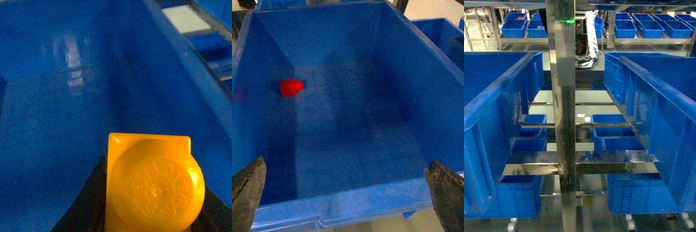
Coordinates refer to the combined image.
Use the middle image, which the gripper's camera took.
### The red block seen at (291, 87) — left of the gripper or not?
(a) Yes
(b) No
a

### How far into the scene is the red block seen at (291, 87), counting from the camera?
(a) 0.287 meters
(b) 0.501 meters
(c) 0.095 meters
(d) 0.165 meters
b

